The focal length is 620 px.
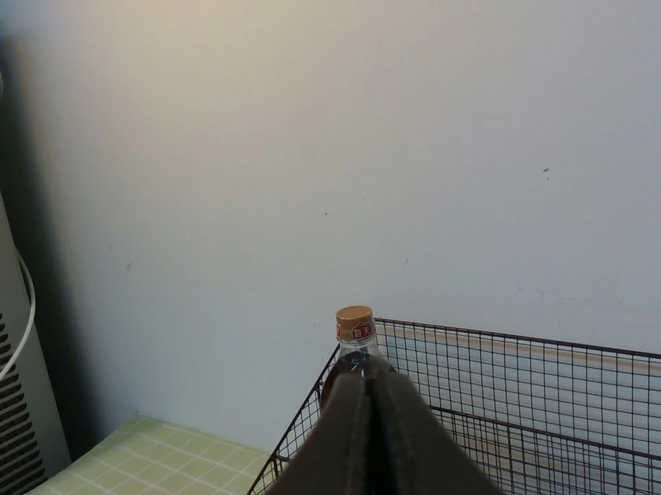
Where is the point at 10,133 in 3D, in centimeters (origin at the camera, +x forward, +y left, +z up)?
(112.2, 55.8, 20.0)

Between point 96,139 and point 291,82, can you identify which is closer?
point 291,82

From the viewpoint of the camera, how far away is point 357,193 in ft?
2.286

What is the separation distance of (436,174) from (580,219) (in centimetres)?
14.8

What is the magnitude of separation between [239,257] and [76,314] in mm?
486

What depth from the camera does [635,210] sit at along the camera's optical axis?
20.56 inches

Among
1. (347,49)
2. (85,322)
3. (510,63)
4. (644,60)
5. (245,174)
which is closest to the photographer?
(644,60)

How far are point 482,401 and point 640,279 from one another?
0.722 ft

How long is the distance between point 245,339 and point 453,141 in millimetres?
435

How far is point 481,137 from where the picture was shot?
591mm

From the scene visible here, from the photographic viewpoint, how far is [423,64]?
0.607 metres

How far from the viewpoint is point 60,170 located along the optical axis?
1.058 meters

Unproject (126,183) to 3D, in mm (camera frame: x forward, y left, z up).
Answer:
(954, 306, 97)

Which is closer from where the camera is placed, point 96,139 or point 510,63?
point 510,63

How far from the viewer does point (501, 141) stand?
22.84 inches

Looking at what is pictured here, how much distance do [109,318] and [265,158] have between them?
19.93 inches

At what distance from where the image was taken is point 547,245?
0.578 meters

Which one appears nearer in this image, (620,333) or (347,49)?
(620,333)

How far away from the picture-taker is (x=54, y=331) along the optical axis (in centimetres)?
125.0

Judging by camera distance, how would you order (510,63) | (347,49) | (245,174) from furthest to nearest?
1. (245,174)
2. (347,49)
3. (510,63)

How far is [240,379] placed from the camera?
3.007 feet

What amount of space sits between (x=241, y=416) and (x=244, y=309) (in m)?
0.184

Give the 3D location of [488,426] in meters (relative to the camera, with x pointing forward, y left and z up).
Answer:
(0.672, -0.172, -0.195)
